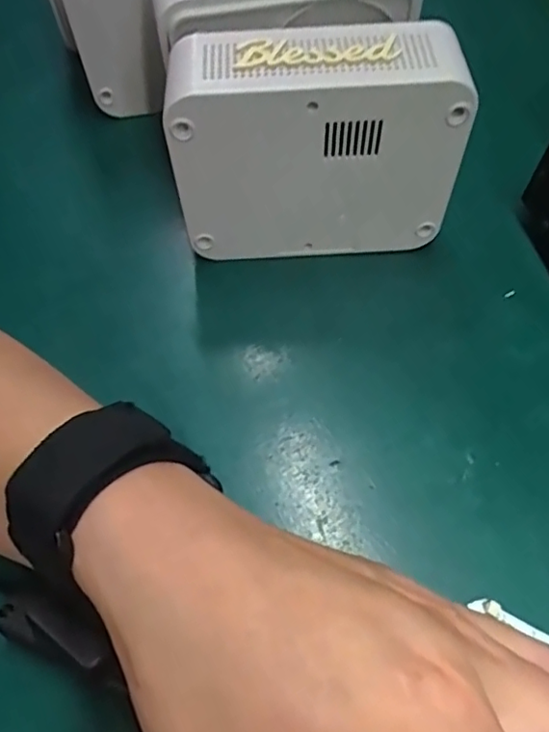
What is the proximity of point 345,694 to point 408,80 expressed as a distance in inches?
8.15

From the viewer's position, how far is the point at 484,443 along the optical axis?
25.6 centimetres

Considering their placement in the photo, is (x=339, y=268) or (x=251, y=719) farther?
(x=339, y=268)

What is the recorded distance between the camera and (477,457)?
0.254 m

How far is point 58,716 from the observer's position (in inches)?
8.26

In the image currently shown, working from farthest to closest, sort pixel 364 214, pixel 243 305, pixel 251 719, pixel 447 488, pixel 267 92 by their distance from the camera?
pixel 243 305
pixel 364 214
pixel 447 488
pixel 267 92
pixel 251 719

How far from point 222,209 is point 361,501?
0.151m

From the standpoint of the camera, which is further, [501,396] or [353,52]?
[501,396]

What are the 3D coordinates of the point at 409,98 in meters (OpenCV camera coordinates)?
(0.053, -0.105, 0.226)

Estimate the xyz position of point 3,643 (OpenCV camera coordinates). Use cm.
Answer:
(-10.2, 10.5, 21.8)

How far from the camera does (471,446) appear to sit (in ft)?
0.841

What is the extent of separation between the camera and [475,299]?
0.967 feet

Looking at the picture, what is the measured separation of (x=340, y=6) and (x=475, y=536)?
0.795 ft

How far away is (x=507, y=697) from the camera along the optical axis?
151 millimetres

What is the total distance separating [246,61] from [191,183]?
0.058 metres

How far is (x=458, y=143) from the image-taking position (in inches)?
9.69

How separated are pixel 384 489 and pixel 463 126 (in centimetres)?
15.6

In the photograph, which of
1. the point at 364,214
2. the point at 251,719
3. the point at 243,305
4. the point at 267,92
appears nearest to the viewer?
the point at 251,719

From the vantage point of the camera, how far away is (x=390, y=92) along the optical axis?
0.224 m

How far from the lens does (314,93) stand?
0.727 ft

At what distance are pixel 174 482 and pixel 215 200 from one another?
154mm

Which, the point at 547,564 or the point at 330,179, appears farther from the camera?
the point at 330,179

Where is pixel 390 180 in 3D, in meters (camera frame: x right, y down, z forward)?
(0.053, -0.084, 0.261)
